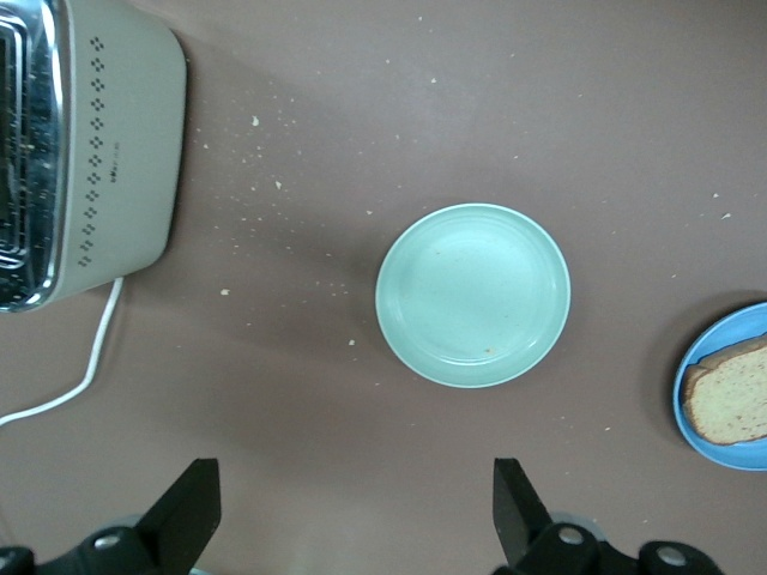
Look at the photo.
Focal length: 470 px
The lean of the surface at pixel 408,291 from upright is 83°.
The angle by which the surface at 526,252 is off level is 15°.
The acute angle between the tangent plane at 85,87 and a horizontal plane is 89°.
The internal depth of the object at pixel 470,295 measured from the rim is 17 millimeters.
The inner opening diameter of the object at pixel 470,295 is 189 millimeters.
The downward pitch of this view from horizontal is 75°.
